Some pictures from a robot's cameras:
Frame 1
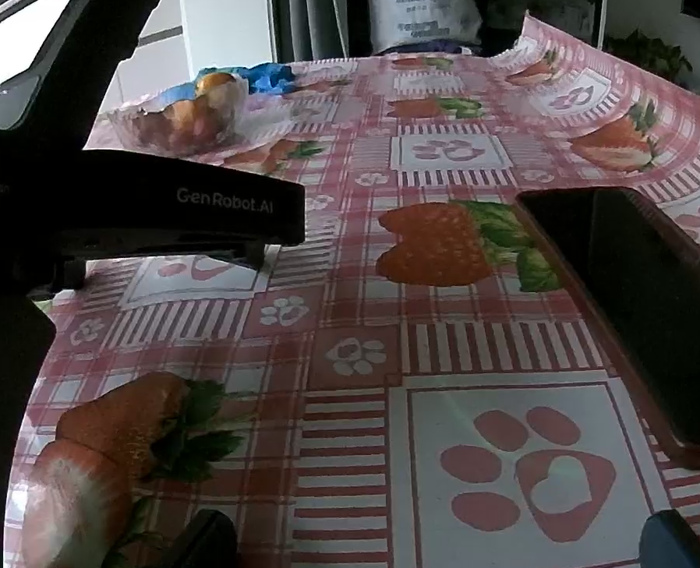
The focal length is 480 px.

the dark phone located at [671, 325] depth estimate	14.2 cm
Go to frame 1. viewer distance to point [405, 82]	53.2 cm
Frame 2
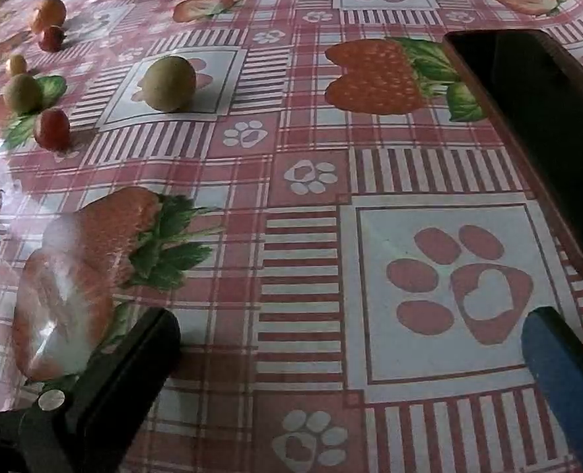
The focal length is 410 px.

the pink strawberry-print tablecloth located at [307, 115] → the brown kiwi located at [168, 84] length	6.8 cm
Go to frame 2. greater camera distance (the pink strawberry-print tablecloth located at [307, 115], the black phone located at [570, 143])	the pink strawberry-print tablecloth
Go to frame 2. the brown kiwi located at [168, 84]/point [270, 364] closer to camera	point [270, 364]
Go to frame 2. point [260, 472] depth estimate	9.6 cm
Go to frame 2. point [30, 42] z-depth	30.9 cm
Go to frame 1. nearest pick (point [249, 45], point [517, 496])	point [517, 496]
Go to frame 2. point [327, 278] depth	13.0 cm
